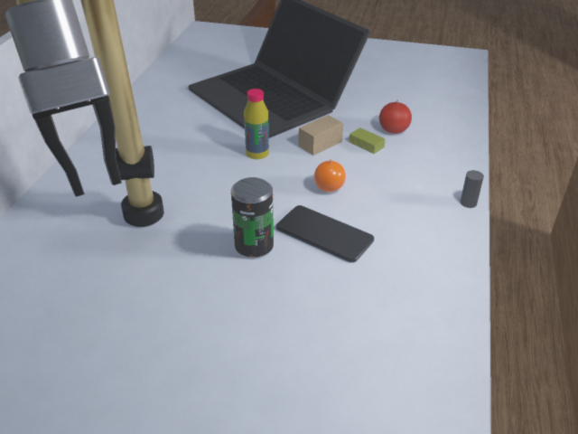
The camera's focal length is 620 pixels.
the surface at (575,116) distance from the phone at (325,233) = 197.0 cm
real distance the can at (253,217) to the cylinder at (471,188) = 40.9 cm
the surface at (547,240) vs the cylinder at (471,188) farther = The surface at (547,240)
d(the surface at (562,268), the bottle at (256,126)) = 108.6 cm
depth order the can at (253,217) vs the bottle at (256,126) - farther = The bottle
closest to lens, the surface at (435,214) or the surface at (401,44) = The surface at (435,214)
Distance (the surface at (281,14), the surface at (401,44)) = 37.2 cm
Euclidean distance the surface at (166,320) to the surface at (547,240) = 146.2 cm
